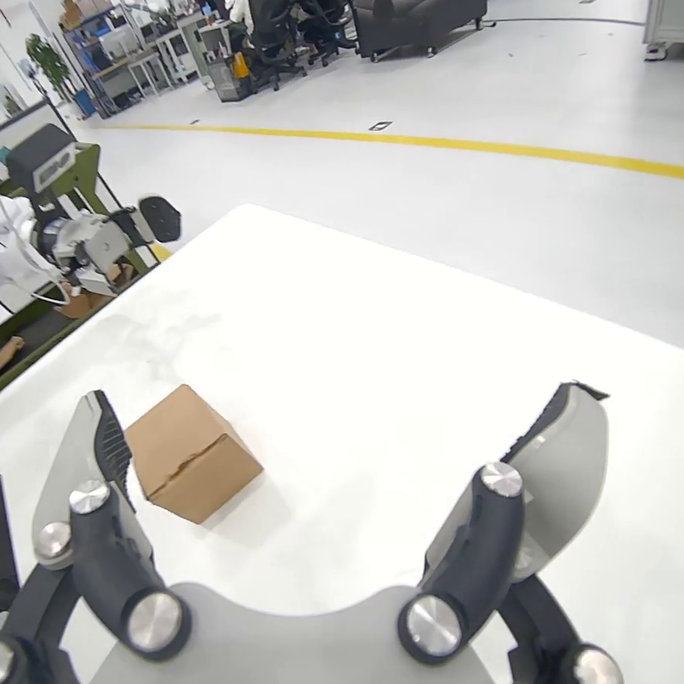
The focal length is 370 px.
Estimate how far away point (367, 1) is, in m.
2.226
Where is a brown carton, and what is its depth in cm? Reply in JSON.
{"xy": [193, 461], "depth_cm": 30.3}
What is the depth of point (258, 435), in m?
0.395
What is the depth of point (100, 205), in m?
0.832
